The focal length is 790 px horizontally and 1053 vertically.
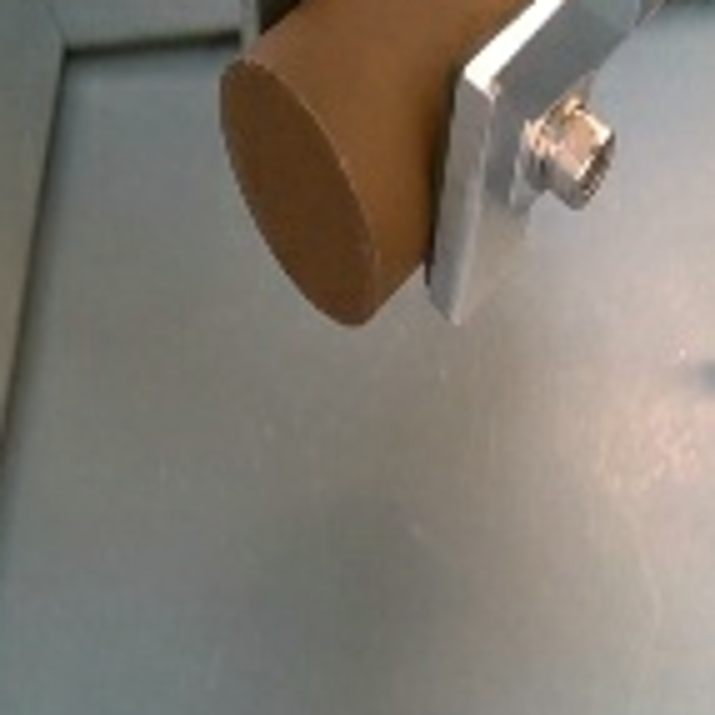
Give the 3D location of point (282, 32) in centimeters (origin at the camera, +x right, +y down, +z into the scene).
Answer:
(-1.3, -4.3, 13.6)

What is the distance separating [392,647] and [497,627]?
3.0 cm

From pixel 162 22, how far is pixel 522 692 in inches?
9.58

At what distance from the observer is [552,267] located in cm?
28.0

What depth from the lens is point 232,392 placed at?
25.9 cm

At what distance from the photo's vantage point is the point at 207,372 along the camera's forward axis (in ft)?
0.863

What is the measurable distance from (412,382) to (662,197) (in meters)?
0.112

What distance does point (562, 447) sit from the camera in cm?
24.9

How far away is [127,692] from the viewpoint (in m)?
0.218

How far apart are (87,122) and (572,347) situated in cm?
20.3

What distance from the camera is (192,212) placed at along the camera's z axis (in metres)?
0.294

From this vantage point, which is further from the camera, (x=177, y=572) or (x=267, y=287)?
(x=267, y=287)

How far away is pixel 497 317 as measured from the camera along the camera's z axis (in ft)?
0.888

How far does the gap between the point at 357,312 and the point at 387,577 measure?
0.341 feet

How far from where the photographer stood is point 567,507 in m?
0.240

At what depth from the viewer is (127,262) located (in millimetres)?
284

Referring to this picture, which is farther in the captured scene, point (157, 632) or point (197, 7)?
point (197, 7)

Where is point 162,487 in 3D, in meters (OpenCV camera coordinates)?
(-0.061, 0.031, 0.245)

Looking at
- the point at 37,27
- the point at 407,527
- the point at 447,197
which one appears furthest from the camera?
the point at 37,27

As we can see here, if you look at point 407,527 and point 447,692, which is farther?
point 407,527

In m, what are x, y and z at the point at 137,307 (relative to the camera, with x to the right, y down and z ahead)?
(-0.078, -0.013, 0.275)

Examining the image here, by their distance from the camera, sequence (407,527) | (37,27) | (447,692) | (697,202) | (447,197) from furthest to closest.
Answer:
1. (37,27)
2. (697,202)
3. (407,527)
4. (447,692)
5. (447,197)

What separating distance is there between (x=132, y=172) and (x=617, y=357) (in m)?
0.187
